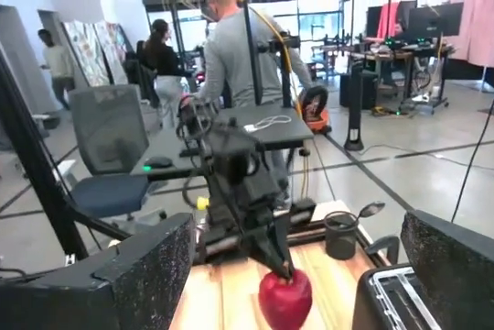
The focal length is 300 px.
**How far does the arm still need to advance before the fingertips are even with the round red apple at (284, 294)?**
201 millimetres

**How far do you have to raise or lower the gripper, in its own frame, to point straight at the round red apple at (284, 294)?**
232 millimetres down

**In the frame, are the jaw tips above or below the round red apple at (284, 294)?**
above

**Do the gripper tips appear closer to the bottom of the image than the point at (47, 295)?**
no

